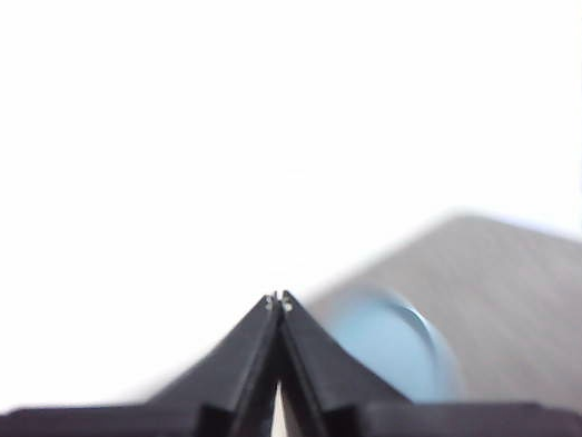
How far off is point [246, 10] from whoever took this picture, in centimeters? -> roughly 78.9 centimeters
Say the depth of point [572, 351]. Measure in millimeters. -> roughly 758 millimeters
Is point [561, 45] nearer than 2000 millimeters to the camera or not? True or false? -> true
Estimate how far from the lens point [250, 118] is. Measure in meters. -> roughly 0.847 meters
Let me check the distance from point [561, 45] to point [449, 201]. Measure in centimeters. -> roughly 44.1 centimeters
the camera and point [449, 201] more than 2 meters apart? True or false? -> false
